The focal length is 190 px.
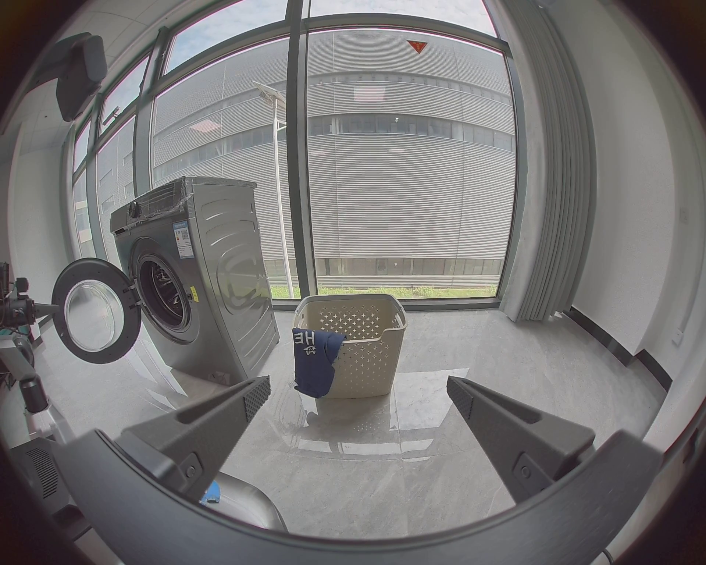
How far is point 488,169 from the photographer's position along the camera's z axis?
98.0cm

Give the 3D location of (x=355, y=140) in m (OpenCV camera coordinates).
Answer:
(0.013, -0.829, 0.963)

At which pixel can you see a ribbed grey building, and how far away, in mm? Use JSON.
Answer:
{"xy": [412, 170], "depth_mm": 1023}

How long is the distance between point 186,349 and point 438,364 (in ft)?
3.839

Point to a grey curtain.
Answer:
[552, 184]

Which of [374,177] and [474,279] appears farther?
[474,279]

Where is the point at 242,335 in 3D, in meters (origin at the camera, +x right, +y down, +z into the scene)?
(-0.447, 0.217, 0.689)

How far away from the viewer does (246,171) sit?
3.414 ft

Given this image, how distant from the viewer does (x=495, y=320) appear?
1139 millimetres

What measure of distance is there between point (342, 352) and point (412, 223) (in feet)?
3.042

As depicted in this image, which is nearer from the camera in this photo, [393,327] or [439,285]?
[393,327]

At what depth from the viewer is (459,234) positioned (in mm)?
1177

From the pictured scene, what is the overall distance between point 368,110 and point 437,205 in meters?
0.714

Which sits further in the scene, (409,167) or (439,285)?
(439,285)

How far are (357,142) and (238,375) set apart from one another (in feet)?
4.386

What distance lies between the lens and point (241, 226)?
2.229 ft

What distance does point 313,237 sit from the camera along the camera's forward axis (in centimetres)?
121.9

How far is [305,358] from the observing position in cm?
54.9

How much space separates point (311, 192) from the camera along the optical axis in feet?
3.628
